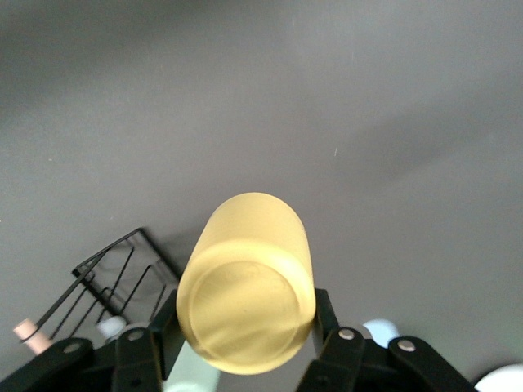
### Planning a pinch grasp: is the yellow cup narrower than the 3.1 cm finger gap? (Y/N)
N.

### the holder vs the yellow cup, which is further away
holder

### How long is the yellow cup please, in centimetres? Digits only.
9.3

